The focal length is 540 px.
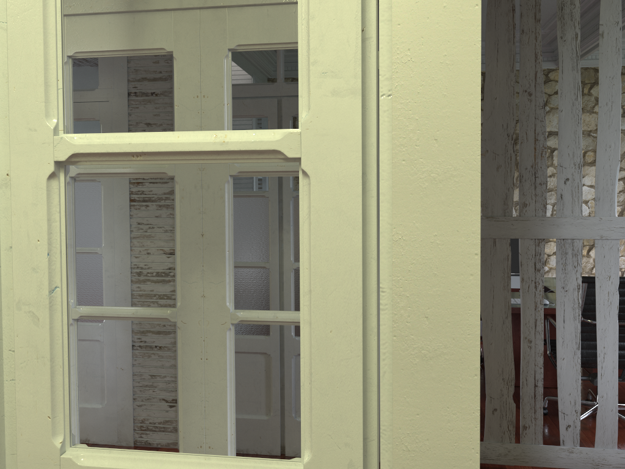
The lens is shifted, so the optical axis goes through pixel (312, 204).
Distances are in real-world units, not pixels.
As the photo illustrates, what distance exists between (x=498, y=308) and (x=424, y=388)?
2529 millimetres

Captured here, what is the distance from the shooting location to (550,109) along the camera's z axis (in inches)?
221

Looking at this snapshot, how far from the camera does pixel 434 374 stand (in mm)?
630

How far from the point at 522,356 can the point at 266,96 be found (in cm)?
203

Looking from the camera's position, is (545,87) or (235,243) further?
(545,87)

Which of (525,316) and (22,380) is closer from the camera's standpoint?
(22,380)

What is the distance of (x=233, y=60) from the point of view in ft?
10.3

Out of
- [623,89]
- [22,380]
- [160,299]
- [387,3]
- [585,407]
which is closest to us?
[387,3]

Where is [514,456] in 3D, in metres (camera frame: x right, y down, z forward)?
(1.11, 1.39, 2.98)

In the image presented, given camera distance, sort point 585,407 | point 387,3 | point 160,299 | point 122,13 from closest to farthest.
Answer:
1. point 387,3
2. point 122,13
3. point 160,299
4. point 585,407

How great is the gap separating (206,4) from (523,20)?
2014mm

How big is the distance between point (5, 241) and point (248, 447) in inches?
109

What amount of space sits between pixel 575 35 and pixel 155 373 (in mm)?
3050

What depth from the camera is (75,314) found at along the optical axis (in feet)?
5.45

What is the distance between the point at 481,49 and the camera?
558 cm

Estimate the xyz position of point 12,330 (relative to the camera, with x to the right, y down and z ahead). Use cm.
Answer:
(-43, 18, 77)

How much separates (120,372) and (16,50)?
2.92 meters

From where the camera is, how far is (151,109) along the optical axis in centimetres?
320

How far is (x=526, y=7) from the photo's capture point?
2.90 m

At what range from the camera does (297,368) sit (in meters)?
3.13

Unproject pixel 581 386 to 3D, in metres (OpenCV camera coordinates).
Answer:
(2.09, 1.42, 4.20)

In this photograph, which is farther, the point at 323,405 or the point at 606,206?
the point at 606,206

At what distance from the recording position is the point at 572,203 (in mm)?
2901
